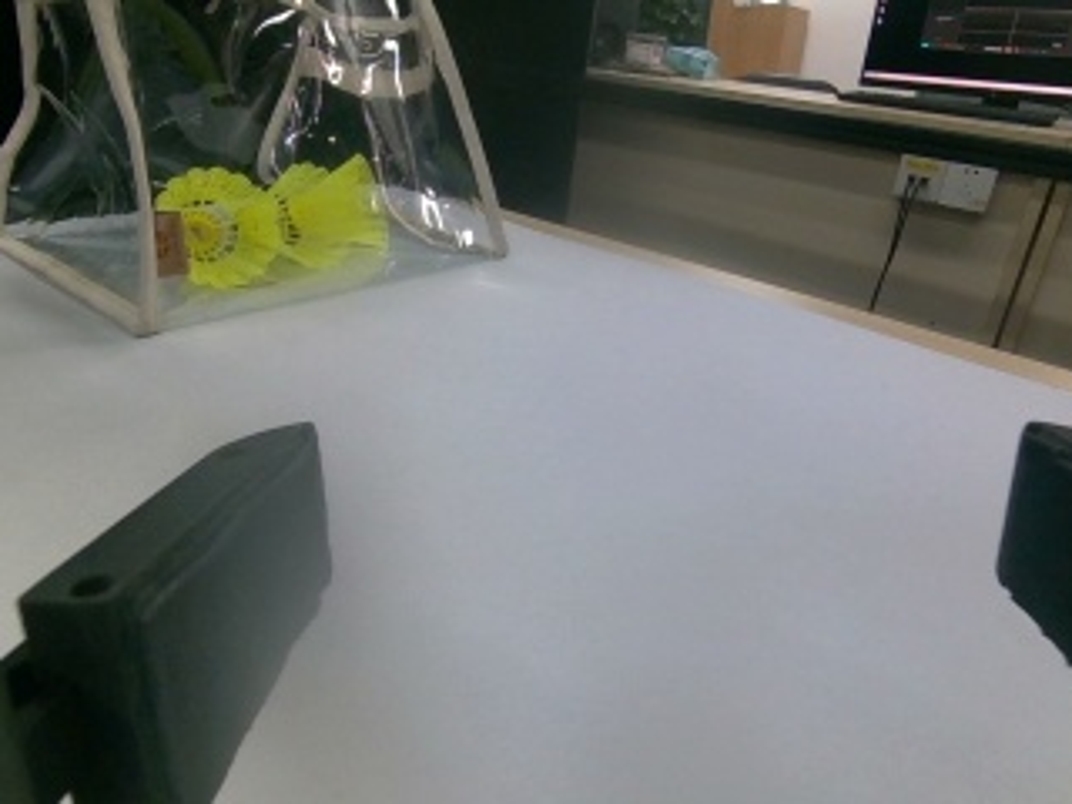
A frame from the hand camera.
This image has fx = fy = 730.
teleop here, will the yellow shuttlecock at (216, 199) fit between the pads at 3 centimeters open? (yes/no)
No.
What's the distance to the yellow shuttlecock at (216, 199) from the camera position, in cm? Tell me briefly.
The z-distance from the camera to the yellow shuttlecock at (216, 199) is 37.2 centimeters.
